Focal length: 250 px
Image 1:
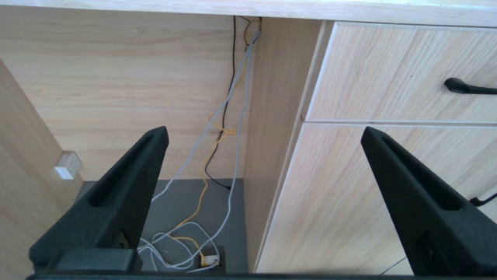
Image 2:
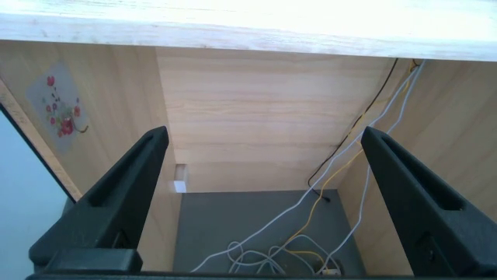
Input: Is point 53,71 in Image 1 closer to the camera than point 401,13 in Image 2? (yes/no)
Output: No.
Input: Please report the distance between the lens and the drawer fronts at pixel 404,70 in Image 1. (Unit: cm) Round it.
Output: 29 cm.
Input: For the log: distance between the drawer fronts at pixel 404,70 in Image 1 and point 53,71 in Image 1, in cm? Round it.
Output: 87 cm.
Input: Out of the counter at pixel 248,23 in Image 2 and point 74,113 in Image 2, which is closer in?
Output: The counter at pixel 248,23 in Image 2.
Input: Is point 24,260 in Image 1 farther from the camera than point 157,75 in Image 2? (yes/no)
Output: Yes.
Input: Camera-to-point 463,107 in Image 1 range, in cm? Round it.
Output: 35 cm.
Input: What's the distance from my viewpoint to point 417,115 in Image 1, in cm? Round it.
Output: 36 cm.
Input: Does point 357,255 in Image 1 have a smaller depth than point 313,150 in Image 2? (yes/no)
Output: Yes.
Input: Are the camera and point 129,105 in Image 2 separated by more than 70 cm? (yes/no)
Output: No.
